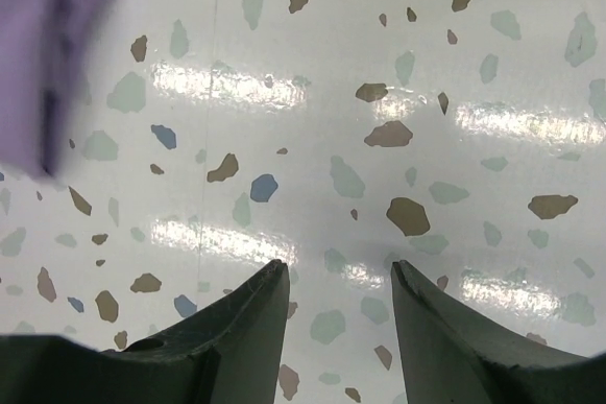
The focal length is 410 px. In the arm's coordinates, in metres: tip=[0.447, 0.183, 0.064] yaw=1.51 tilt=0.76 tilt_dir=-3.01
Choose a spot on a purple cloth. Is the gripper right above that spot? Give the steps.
Purple cloth: pixel (49, 0)
Spot straight below the gripper: (358, 243)
Error right in the image ≈ -0.153 m
Error up in the image ≈ 0.119 m
Image right, in the arm's axes = (cos(yaw), sin(yaw)) = (cos(1.51), sin(1.51)) = (0.061, 0.998)
Image up, in the arm's axes = (-sin(yaw), cos(yaw)) = (-0.998, 0.061)
Move = error right · image right + error up · image up = -0.153 · (0.061, 0.998) + 0.119 · (-0.998, 0.061) = (-0.128, -0.145) m
Goal = tip + move = (0.447, 0.183) + (-0.128, -0.145) = (0.319, 0.038) m
Distance to move = √((-0.128)² + (-0.145)²) = 0.193 m
Lined up (within 0.02 m)? 0.193 ≥ 0.02, so no
